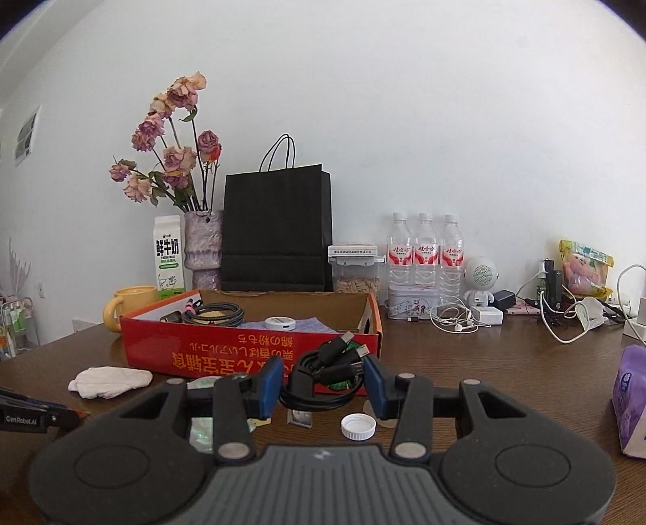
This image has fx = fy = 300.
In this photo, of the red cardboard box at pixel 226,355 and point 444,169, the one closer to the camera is the red cardboard box at pixel 226,355.
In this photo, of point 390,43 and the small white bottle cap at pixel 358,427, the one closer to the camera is the small white bottle cap at pixel 358,427.
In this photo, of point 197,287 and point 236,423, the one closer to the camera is point 236,423.
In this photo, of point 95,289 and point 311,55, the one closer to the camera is point 311,55.
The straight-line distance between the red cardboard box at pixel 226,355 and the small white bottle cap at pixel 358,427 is 16.2 centimeters.
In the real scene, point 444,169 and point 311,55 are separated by 50.8 centimeters, point to point.
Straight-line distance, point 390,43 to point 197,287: 87.6 centimeters.
